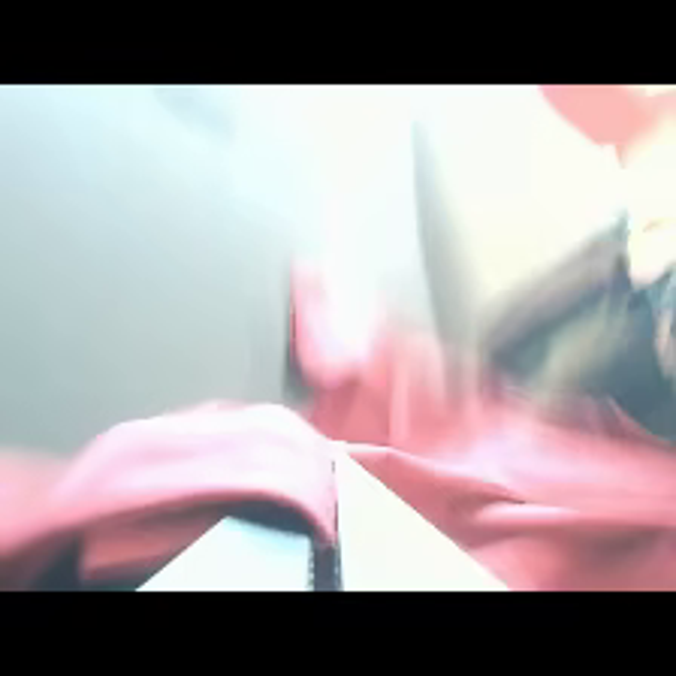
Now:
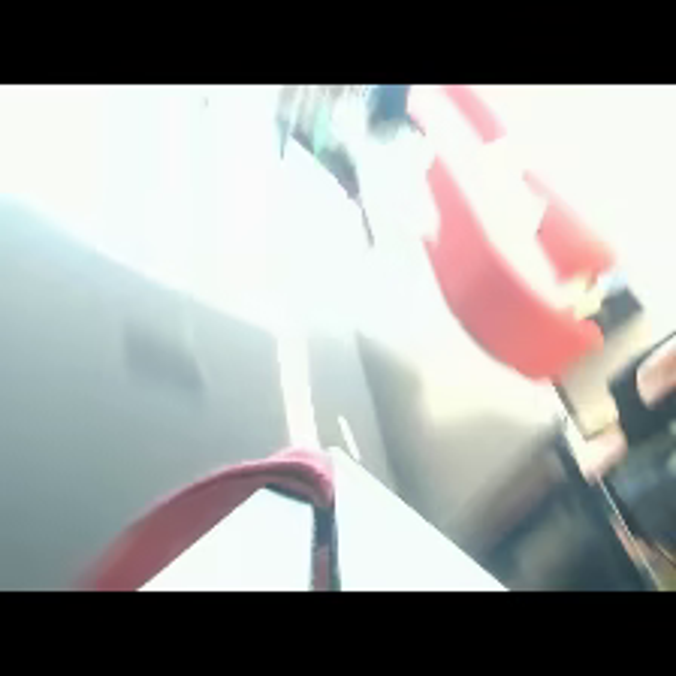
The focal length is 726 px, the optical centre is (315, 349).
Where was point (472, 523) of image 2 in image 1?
[507, 329]
